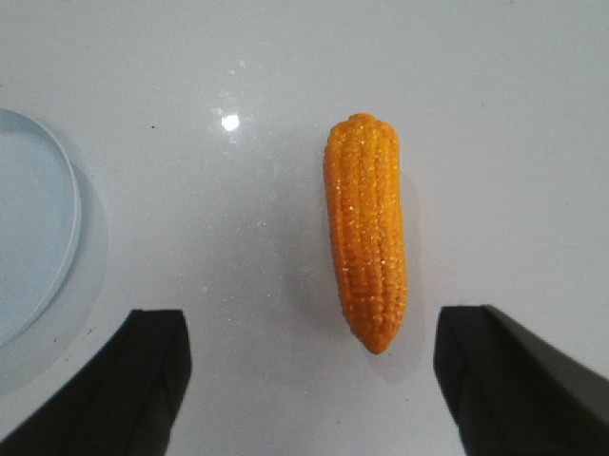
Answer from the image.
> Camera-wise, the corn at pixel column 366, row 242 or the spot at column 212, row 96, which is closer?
the corn at pixel column 366, row 242
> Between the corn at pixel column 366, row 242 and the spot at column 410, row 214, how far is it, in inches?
2.4 in
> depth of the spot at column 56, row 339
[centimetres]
30.6 cm
